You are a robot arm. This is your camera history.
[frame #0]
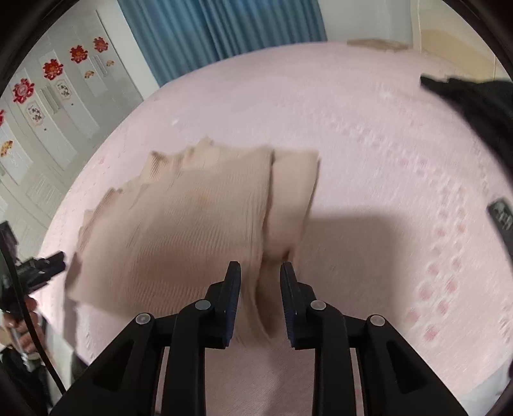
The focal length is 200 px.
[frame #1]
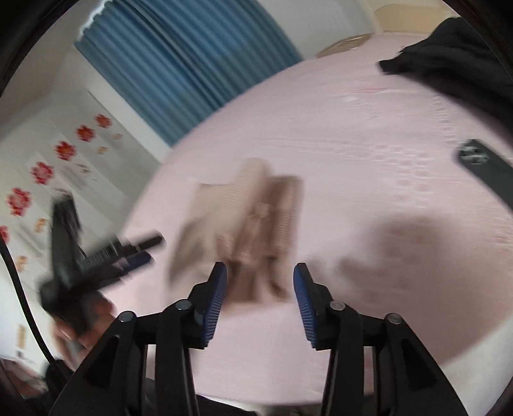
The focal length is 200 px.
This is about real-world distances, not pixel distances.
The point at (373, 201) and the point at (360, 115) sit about 8.9 inches from each other.
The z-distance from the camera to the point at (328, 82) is 20.5 inches.
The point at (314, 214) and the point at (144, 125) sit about 102.7 inches from each other.
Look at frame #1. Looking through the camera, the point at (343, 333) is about 2.4 inches away.
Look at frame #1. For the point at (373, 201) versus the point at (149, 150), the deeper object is the point at (149, 150).
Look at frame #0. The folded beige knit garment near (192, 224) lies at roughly 8.1 inches from the camera.
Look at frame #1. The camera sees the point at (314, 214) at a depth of 9.6 inches.
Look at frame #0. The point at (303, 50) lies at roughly 29.2 inches from the camera.
